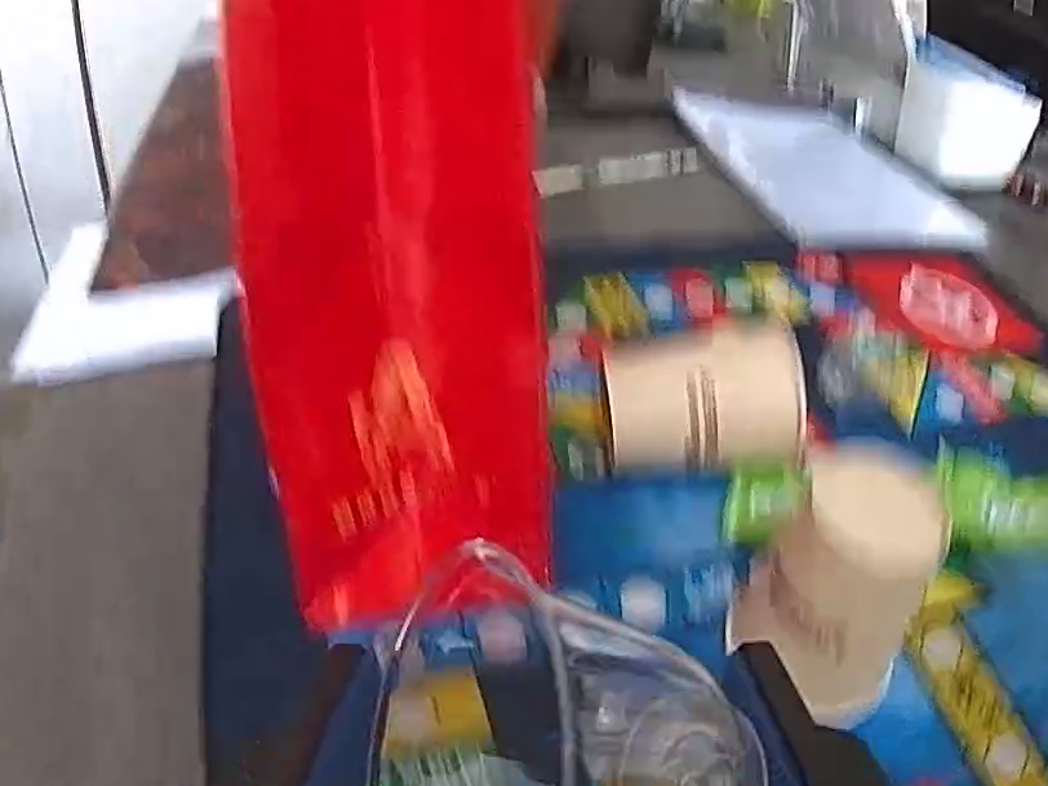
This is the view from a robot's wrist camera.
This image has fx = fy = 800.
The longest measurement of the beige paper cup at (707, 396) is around 3 inches.
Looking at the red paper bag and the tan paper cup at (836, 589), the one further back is the tan paper cup.
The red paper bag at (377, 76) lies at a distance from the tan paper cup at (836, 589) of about 8 inches.
